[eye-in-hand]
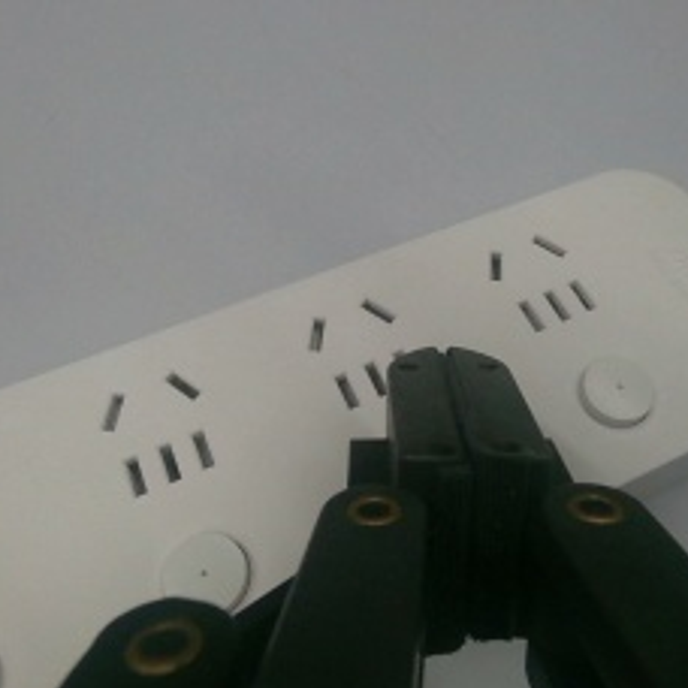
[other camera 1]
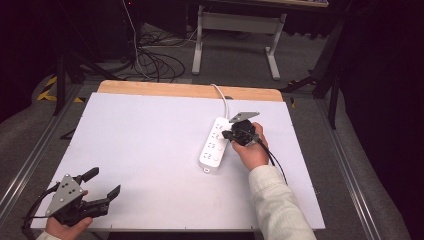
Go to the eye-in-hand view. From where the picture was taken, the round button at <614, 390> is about 0.129 m away.
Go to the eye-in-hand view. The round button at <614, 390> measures 0.015 m across.
